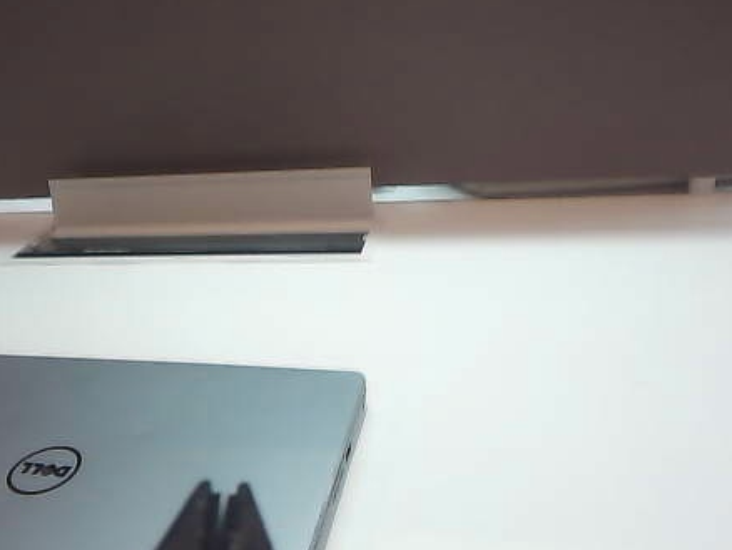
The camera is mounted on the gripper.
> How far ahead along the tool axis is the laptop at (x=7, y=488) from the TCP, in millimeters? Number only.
209
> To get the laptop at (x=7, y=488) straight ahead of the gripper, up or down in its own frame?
down
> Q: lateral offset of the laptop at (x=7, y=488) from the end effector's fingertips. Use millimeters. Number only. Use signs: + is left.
+151
